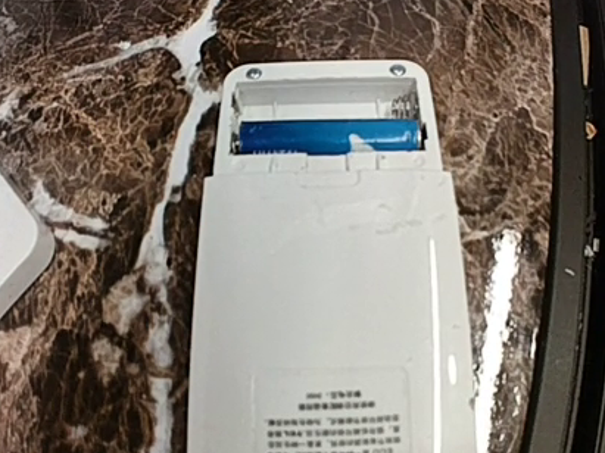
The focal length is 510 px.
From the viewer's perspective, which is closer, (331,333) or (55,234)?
(331,333)

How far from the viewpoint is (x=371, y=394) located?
8.8cm

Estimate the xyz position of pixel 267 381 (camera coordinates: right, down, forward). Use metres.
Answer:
(-0.007, 0.029, 0.091)

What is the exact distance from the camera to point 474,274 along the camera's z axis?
11.4 centimetres

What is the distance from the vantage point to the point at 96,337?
0.113m

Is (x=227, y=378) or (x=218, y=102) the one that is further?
(x=218, y=102)

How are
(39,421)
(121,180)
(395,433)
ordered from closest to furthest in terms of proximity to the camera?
(395,433) < (39,421) < (121,180)

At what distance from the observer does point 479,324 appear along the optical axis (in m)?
0.109

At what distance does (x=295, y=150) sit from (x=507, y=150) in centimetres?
5.8

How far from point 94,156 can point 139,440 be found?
7.8 cm

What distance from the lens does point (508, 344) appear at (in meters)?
0.106

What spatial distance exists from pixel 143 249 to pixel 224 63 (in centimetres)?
6.1

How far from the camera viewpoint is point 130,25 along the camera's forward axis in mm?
155

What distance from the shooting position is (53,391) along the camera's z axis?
108 millimetres

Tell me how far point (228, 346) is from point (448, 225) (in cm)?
5.0

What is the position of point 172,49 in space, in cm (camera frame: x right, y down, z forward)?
(-4.1, -5.5, 14.8)

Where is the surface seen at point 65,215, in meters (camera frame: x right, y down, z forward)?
(-0.064, -0.003, 0.127)

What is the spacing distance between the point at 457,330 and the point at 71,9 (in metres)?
0.168

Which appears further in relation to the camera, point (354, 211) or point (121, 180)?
point (121, 180)

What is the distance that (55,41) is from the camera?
0.156 metres

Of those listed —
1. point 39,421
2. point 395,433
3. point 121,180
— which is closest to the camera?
point 395,433

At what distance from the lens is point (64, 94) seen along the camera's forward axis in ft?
0.475
